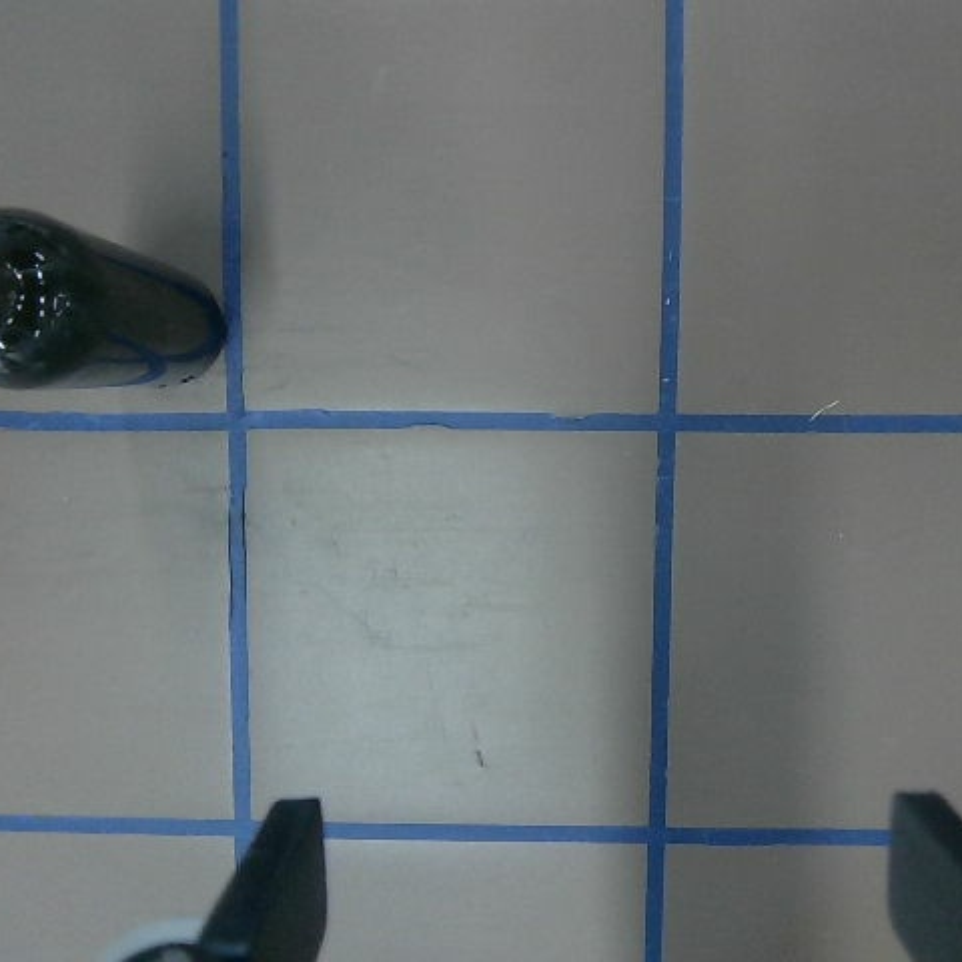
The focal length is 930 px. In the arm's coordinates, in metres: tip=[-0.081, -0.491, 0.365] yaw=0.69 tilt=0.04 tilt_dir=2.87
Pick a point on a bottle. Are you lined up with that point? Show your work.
Bottle: at (23, 299)
Spot straight below the gripper: (566, 539)
Error right in the picture ≈ -0.204 m
Error up in the picture ≈ 0.115 m
Picture right, in the arm's axes = (cos(yaw), sin(yaw)) = (cos(0.69), sin(0.69)) = (0.771, 0.637)
Picture up, in the arm's axes = (-sin(yaw), cos(yaw)) = (-0.637, 0.771)
Move = error right × picture right + error up × picture up = -0.204 × (0.771, 0.637) + 0.115 × (-0.637, 0.771) = (-0.231, -0.041) m
New position = tip + move = (-0.081, -0.491) + (-0.231, -0.041) = (-0.312, -0.532) m
Length of the move = √((-0.231)² + (-0.041)²) = 0.235 m
Lined up (within 0.02 m)? 0.235 ≥ 0.02, so no
